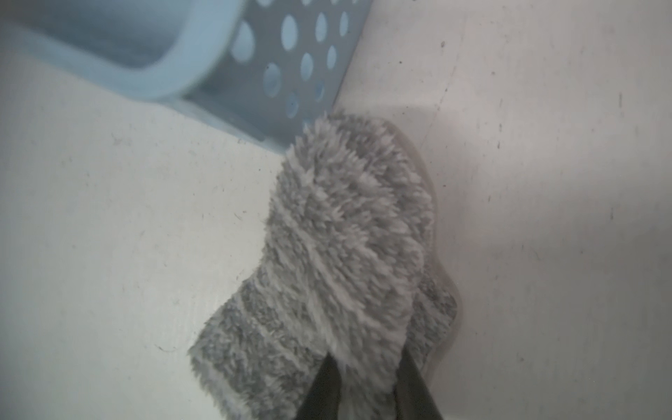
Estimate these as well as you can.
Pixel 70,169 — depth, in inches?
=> 5.8 inches
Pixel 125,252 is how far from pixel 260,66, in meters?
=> 0.138 meters
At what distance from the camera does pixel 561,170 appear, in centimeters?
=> 11.2 centimeters
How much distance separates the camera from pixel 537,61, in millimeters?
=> 116 millimeters
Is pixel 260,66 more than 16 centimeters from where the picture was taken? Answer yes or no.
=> No
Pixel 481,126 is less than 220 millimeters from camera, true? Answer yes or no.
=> Yes
